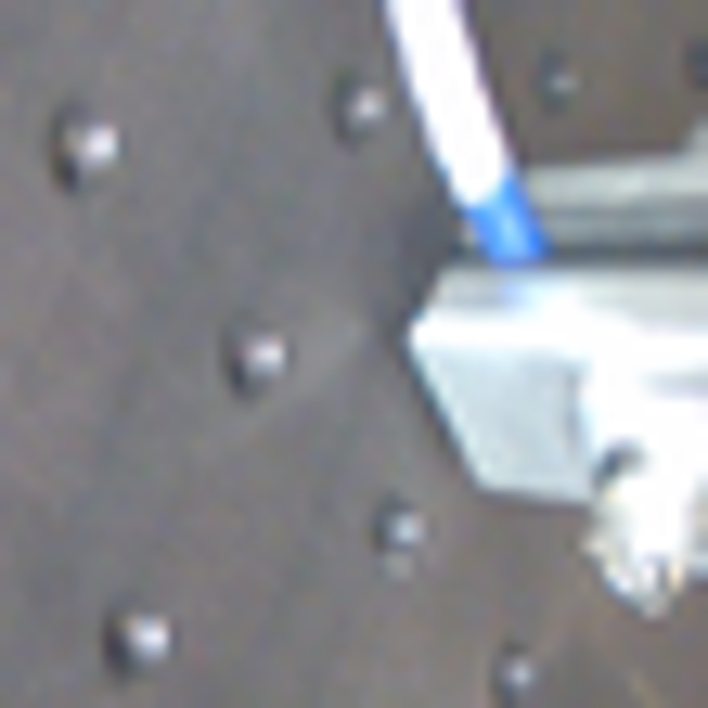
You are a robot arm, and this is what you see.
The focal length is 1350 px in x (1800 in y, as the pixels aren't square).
As far as I can tell, the point at (148, 199) is 12.6 cm from the camera.
The distance from the camera to the point at (456, 559) is 15.5 cm.
The point at (624, 122) sits 17.8 cm from the camera.
